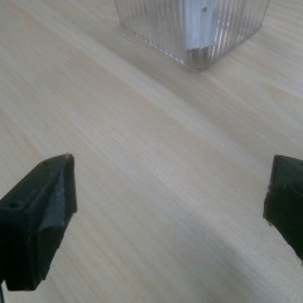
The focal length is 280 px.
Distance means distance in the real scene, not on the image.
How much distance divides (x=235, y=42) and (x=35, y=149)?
6.61 inches

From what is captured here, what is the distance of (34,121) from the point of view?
0.197 metres

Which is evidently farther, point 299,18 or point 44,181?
point 299,18

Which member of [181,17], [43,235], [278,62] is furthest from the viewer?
[278,62]

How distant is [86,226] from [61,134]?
7.0cm

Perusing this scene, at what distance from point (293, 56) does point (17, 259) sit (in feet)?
0.731

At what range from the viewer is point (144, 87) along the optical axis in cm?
20.5

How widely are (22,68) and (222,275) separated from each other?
21.8 centimetres

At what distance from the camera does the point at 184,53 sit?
204 millimetres

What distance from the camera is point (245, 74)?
7.97 inches

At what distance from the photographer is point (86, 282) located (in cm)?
13.8

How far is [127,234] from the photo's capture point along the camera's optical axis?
0.149 meters

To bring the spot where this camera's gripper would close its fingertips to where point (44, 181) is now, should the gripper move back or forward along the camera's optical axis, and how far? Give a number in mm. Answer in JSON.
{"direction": "back", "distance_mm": 36}

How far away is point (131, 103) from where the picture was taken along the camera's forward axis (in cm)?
19.8

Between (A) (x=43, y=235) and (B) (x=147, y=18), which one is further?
(B) (x=147, y=18)

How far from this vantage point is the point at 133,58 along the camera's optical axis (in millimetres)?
223

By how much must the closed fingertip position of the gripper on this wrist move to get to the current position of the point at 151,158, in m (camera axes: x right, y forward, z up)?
(-0.007, 0.060, 0.002)

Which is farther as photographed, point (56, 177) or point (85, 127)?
point (85, 127)

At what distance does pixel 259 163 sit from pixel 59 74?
16.5 cm

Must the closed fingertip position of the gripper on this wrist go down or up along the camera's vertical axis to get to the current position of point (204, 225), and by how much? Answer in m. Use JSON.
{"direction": "down", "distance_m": 0.033}

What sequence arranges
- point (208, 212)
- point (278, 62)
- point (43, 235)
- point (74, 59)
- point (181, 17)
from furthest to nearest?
point (74, 59)
point (278, 62)
point (181, 17)
point (208, 212)
point (43, 235)

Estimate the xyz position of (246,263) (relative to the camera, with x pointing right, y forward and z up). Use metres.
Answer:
(0.047, 0.136, -0.055)

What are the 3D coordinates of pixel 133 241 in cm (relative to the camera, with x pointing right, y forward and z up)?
(-1.0, 14.6, -4.8)

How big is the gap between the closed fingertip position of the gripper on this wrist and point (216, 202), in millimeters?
55

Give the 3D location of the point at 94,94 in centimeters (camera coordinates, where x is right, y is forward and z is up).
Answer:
(-4.3, 20.6, 4.3)

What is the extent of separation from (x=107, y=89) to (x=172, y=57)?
5.8 centimetres

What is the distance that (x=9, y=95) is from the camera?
21.5 centimetres
